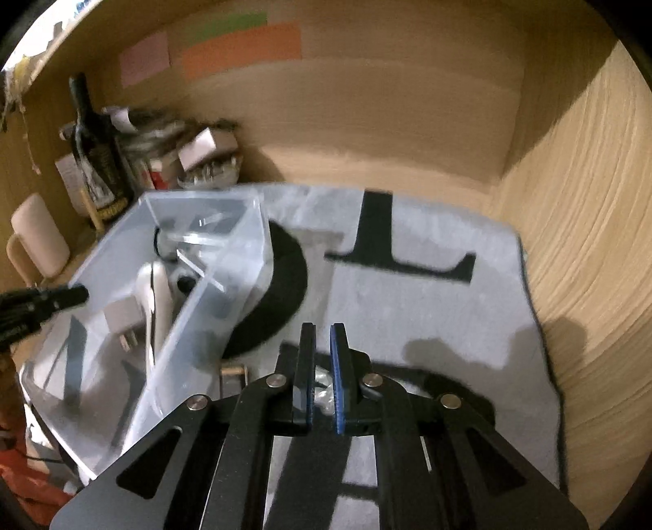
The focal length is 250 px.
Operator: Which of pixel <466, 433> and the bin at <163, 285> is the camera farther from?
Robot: I'd go with the bin at <163, 285>.
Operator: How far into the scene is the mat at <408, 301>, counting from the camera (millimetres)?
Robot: It's roughly 228 millimetres from the lens.
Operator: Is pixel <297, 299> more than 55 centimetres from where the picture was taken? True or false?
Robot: false
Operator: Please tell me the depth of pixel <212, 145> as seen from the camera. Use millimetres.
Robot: Roughly 309 millimetres.
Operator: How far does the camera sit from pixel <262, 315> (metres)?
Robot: It's 0.222 metres away.
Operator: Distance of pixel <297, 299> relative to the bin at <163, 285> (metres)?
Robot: approx 0.128 metres
